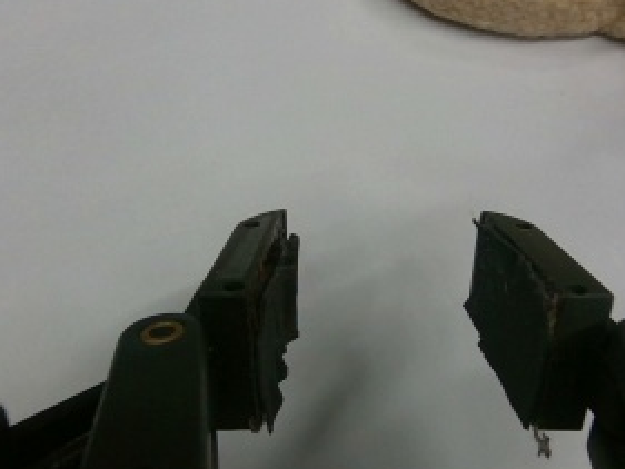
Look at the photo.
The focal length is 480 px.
(1) Which of the surface at column 374, row 336 or the surface at column 30, row 430 is the shorter distance from the camera?
Solution: the surface at column 30, row 430
(2) I'd like the distance from the camera to the surface at column 103, row 141. Use inches. A rough figure will do.
Solution: 7 inches
(3) the surface at column 312, row 321 or the surface at column 359, row 1 nearer to camera
Solution: the surface at column 312, row 321
